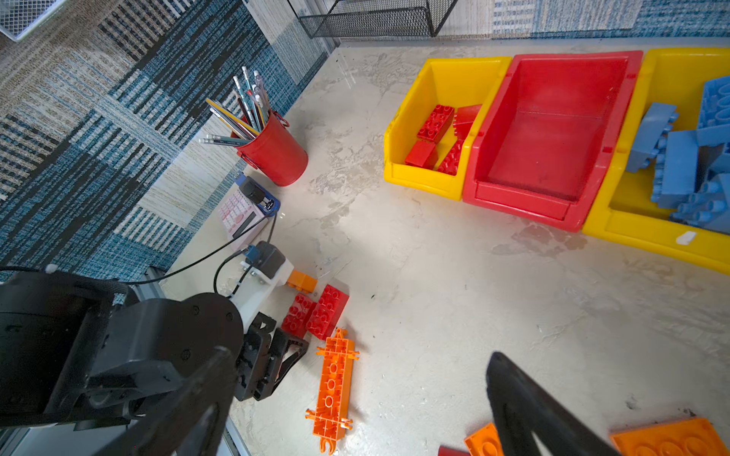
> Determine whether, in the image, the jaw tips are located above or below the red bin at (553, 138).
below
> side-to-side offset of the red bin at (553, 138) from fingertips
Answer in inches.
right: 10.0
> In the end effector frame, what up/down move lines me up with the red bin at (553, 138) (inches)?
up: 1.3
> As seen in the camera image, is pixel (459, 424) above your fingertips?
no
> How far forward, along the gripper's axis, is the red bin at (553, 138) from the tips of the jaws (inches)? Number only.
11.6
